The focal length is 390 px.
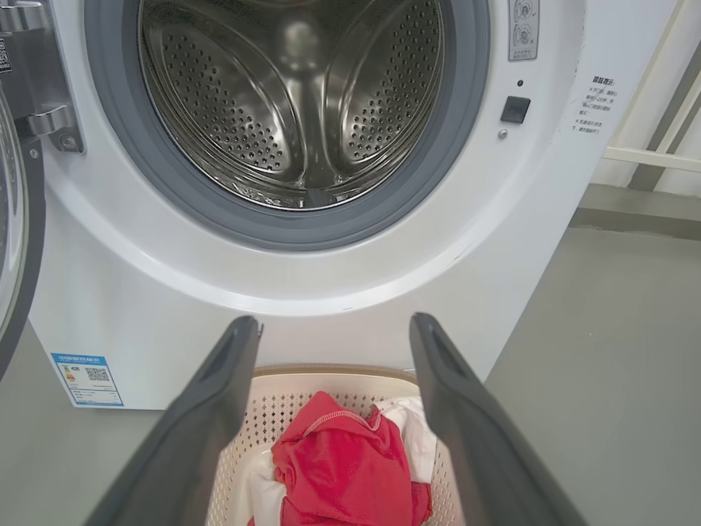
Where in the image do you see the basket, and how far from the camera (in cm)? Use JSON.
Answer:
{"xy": [278, 406], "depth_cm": 51.9}

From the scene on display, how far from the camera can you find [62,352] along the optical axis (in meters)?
0.482

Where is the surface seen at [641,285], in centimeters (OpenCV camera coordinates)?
(74.8, 5.9, 101.5)

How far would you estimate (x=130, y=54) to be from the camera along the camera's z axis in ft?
1.019

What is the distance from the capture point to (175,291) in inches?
16.83

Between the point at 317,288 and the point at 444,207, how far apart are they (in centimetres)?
17.2

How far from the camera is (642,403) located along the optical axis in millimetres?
704

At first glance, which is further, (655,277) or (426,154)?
(655,277)

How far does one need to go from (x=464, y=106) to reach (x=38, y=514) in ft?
2.219

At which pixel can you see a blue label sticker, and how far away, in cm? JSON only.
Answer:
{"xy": [88, 380], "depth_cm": 51.7}

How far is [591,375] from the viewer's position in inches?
29.36

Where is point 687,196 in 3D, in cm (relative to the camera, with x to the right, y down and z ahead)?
(118.8, -23.4, 138.2)

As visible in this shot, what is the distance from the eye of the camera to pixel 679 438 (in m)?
0.651

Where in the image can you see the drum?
(293, 98)

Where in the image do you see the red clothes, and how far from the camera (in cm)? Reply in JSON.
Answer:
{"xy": [340, 477], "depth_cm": 40.9}

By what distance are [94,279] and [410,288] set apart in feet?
1.161

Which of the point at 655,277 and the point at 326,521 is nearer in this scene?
the point at 326,521

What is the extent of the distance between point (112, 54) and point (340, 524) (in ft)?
1.551

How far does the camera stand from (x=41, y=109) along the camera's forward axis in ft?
0.967

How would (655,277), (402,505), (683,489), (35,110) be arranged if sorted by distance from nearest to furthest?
1. (35,110)
2. (402,505)
3. (683,489)
4. (655,277)

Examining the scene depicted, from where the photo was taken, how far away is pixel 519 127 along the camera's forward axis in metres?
0.372
